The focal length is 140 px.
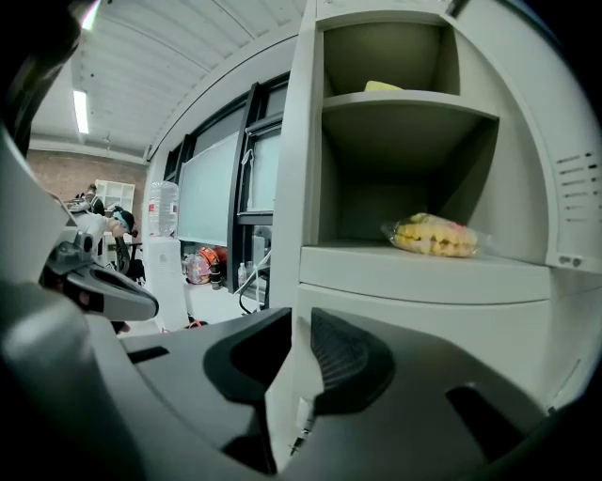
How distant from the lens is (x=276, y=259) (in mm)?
123

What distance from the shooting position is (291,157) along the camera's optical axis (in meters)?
0.115

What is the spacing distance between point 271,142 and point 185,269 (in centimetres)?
151.0

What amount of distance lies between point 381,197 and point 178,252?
4.488 ft

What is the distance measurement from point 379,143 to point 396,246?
20.9cm

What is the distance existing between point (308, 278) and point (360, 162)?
34.9 centimetres

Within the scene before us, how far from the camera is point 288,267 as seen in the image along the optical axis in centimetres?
11.9

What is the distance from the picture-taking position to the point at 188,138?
71.88 inches

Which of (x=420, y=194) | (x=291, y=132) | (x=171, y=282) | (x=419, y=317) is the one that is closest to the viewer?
(x=419, y=317)

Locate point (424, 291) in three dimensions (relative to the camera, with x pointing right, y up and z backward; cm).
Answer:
(8.5, -3.7, -7.5)

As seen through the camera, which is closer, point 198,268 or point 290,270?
point 290,270

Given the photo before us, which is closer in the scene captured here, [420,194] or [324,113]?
[324,113]

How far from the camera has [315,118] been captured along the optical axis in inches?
4.46

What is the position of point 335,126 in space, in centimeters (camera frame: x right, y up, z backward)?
(5.7, 18.6, -19.6)

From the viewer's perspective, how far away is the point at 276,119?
0.932 metres

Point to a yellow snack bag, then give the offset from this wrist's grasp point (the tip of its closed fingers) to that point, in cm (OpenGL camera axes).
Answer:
[433,234], offset (13.0, 5.6, 0.3)

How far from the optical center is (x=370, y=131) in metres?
0.195

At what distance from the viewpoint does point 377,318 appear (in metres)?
0.089
